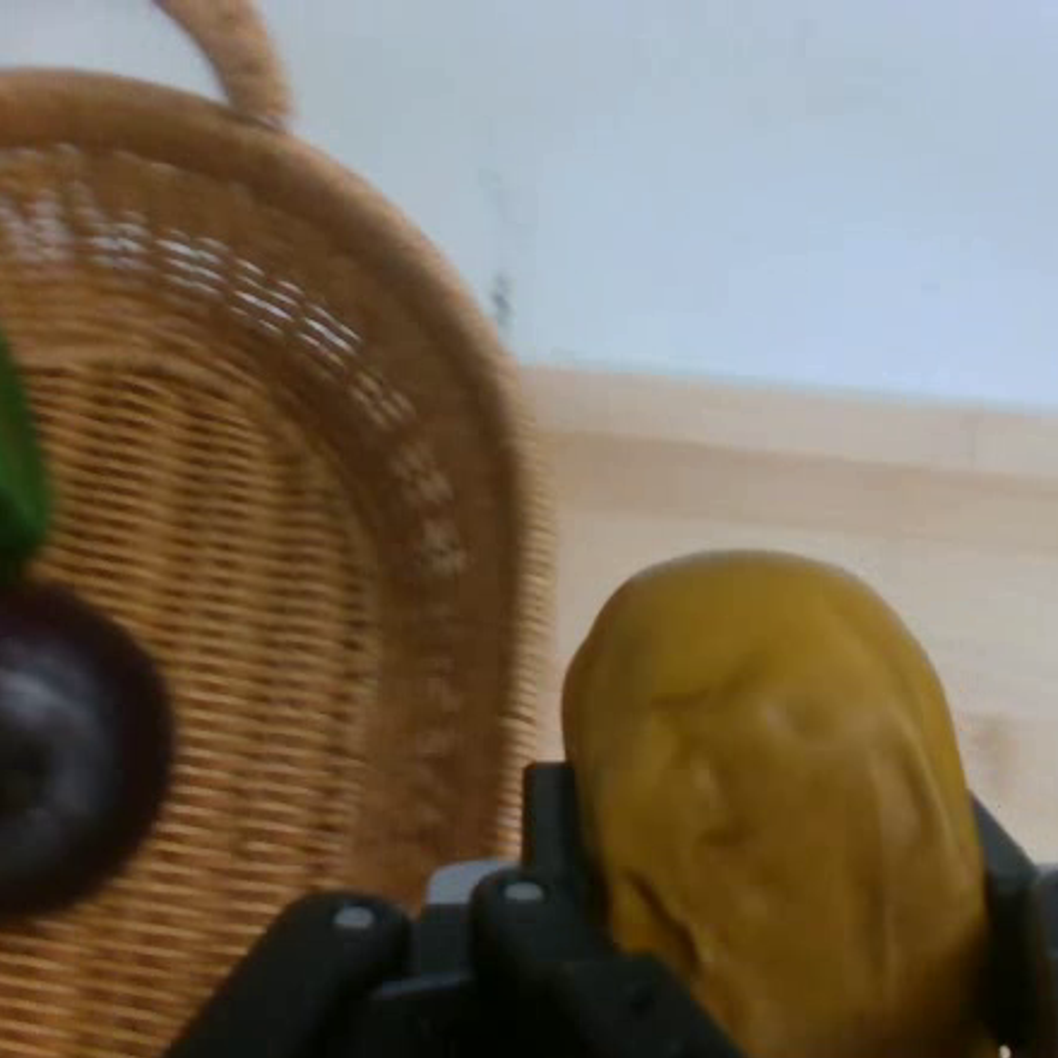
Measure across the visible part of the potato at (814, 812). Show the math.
Actual span ≈ 3.8 cm
Edges: (594, 858), (964, 781)
Span in pixels = sqrt((964 - 594)^2 + (858 - 781)^2) = 378 px
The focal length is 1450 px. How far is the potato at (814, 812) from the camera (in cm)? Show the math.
Distance from the camera = focal length * actual span / span in pixels = 1450 * 3.8 / 378 = 14.6 cm
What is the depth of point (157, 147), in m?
0.38
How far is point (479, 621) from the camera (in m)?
0.36
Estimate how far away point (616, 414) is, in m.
0.43
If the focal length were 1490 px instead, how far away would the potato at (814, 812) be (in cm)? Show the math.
Distance from the camera = focal length * actual span / span in pixels = 1490 * 3.8 / 378 = 15.0 cm
